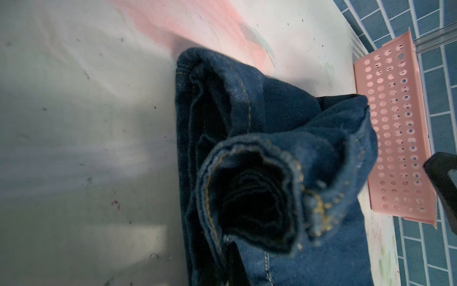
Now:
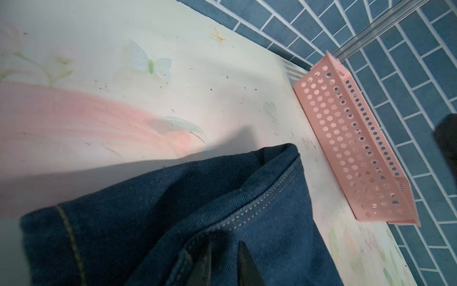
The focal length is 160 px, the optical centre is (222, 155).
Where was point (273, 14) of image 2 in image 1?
out of view
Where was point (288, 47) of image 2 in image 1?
[362, 20]
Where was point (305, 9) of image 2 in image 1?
out of view
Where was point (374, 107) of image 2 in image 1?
[429, 115]
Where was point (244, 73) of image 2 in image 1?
[317, 24]
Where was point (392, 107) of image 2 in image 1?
[450, 120]
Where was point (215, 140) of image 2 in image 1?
[282, 70]
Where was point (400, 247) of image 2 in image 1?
[399, 257]
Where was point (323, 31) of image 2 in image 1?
[407, 11]
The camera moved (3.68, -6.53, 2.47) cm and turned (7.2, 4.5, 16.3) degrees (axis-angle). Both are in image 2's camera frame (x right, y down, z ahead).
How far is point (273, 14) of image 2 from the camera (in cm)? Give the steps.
Match in image 1: out of view, so can't triangulate
Depth ≈ 32.6 cm
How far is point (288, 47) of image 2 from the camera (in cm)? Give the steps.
Match in image 1: (362, 20)
Lens distortion: small, but non-square pixels can throw off triangulation
Depth ≈ 43.2 cm
